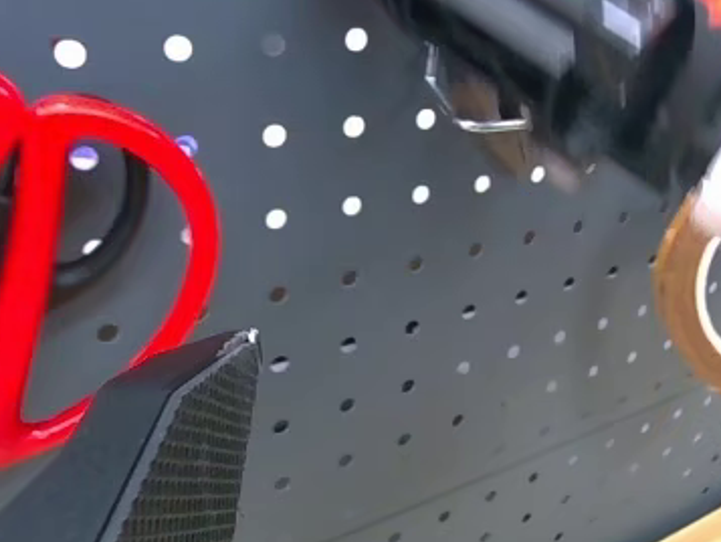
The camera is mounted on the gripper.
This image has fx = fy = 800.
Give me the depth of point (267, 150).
21.0 centimetres
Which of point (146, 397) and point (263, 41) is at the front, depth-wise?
point (146, 397)
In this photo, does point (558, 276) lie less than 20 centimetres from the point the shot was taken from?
no
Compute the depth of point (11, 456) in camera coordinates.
18.2 centimetres
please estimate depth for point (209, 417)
8.8 centimetres
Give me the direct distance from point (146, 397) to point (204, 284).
10.7 centimetres
